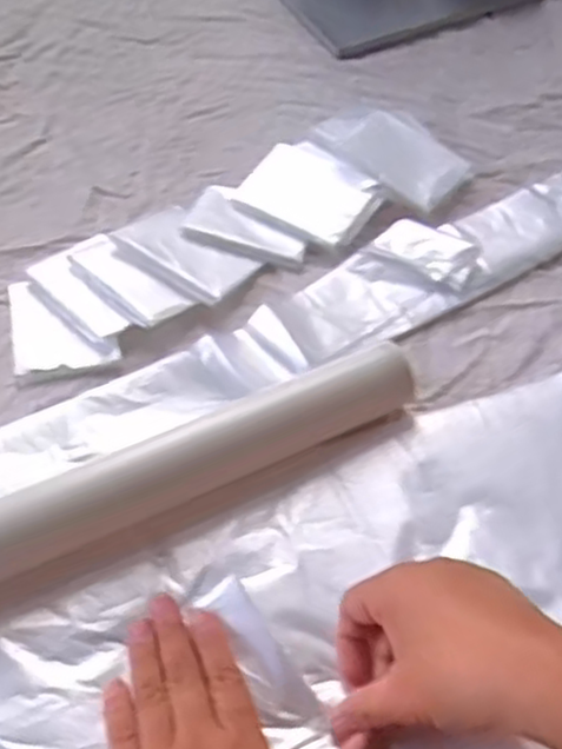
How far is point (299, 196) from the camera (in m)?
0.596
